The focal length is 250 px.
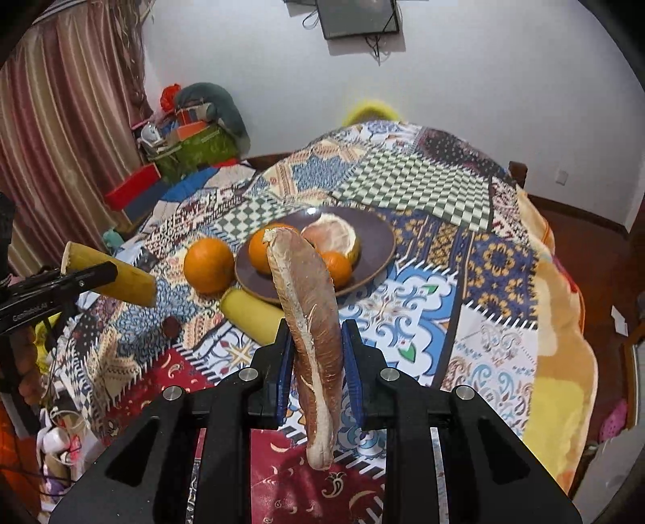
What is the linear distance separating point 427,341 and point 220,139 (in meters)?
1.776

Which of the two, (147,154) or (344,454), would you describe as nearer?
(344,454)

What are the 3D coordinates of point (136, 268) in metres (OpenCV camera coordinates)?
(-0.176, 0.001, 0.201)

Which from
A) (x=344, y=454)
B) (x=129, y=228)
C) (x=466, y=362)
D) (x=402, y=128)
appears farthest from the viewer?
(x=129, y=228)

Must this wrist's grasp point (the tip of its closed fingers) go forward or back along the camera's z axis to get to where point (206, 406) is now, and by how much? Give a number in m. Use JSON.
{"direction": "back", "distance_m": 0.064}

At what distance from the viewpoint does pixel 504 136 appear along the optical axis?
946 millimetres

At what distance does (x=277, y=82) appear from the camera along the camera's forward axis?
122.0 centimetres

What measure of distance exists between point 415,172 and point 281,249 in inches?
16.99

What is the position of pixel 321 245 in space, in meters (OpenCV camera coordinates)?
(0.008, -0.026, 0.297)

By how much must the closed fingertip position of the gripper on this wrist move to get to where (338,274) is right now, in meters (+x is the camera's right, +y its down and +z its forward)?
(0.020, -0.030, 0.101)

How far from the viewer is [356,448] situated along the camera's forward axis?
13.9cm

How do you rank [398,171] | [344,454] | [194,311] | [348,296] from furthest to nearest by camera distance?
[398,171] > [194,311] > [348,296] > [344,454]

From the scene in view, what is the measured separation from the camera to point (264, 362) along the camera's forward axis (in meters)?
0.086

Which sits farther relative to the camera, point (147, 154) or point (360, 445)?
point (147, 154)

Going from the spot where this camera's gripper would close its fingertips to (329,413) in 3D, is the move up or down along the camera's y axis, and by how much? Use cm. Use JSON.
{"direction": "down", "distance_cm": 2.6}

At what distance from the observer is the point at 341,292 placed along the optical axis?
8.88 inches

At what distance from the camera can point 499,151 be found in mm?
1028

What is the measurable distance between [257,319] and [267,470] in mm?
131

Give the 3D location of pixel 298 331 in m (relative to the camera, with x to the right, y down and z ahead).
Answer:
(-0.007, 0.027, 0.101)

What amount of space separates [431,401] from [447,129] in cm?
148.5

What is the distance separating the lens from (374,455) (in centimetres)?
13.2

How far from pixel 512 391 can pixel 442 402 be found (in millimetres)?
168

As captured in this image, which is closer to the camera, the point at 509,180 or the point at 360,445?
the point at 360,445

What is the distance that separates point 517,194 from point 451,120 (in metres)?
0.988

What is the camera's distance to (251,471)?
0.131m

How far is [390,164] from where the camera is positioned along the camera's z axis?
45.2 cm

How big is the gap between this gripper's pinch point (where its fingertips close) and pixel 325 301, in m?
0.026
